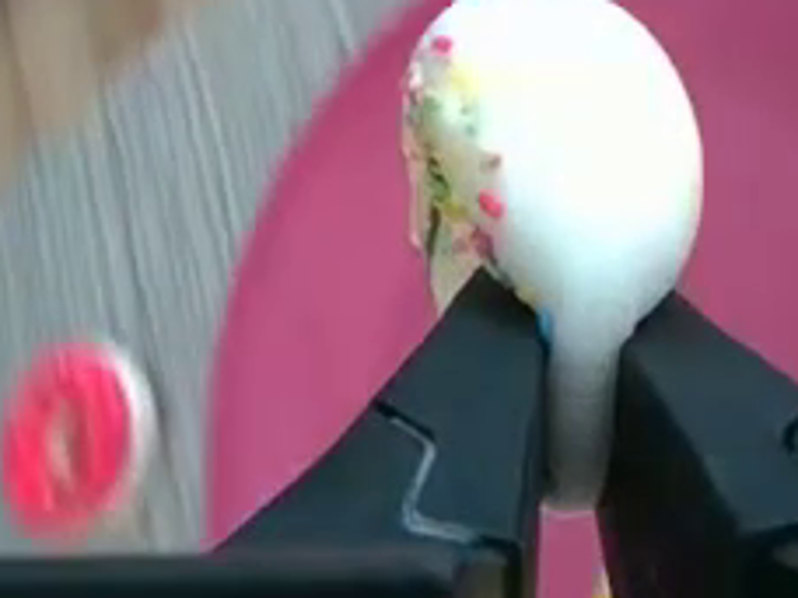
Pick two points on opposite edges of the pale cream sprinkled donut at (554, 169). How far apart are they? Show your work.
Physical size ≈ 2.5 cm
Edge pixels: (429, 262), (701, 213)
Apparent size = sqrt((701 - 429)^2 + (262 - 213)^2) = 276 px
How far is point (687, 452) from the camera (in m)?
0.07
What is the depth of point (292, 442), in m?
0.24
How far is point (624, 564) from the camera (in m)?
0.09
